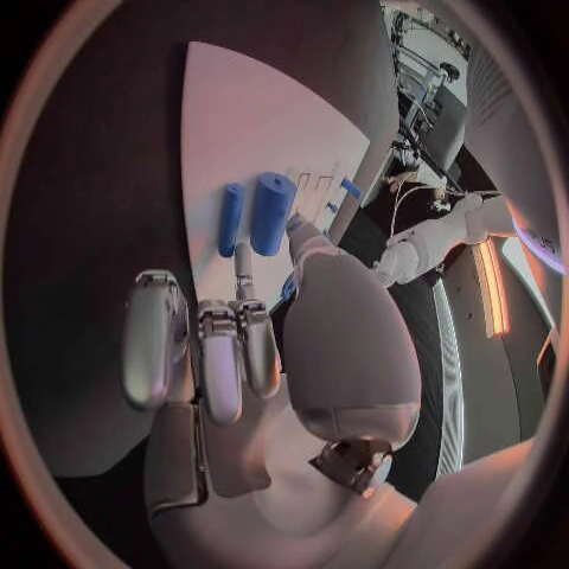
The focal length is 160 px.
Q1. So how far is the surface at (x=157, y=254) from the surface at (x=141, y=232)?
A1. 2.0cm

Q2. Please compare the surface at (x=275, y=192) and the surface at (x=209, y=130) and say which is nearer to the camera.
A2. the surface at (x=209, y=130)

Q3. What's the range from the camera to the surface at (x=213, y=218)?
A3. 11.4cm

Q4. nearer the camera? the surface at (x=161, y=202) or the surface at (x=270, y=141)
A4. the surface at (x=161, y=202)

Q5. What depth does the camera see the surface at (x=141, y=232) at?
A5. 7.6cm

